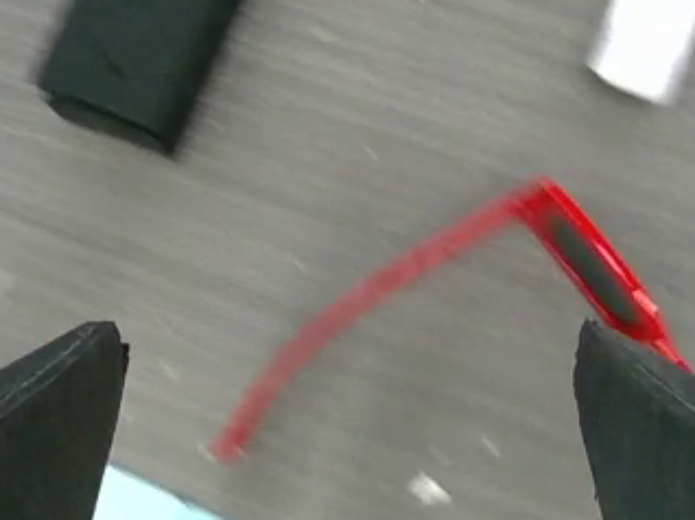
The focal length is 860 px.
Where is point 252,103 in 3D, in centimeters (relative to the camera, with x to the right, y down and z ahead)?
(-3.8, -6.3, 34.7)

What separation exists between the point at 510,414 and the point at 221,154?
5.92 inches

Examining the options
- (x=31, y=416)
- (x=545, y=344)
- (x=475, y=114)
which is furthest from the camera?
(x=475, y=114)

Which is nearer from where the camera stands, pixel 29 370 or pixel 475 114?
pixel 29 370

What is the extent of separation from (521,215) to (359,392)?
9.1cm

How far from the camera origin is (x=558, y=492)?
0.305 metres

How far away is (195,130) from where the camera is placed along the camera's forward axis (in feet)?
1.138

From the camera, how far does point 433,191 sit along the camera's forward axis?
333 mm

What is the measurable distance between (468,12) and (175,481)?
21.7 cm

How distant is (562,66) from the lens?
1.115ft

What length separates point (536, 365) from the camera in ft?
1.036

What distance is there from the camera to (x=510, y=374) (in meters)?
0.316

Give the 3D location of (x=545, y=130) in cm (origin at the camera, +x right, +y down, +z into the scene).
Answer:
(7.8, -5.1, 33.5)

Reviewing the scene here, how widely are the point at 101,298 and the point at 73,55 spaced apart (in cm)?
9.2

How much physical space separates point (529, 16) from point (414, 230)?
10.1cm

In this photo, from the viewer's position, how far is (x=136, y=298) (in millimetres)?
334

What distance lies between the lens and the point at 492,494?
307 millimetres

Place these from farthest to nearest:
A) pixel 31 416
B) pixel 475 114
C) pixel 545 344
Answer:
pixel 475 114
pixel 545 344
pixel 31 416

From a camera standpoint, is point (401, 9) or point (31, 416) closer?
point (31, 416)

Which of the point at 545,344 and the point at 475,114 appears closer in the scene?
the point at 545,344

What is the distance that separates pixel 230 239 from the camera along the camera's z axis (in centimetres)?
33.6

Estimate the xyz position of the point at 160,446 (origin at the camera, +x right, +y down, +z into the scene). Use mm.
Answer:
(-69, 69, 321)

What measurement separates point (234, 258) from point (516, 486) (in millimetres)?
135
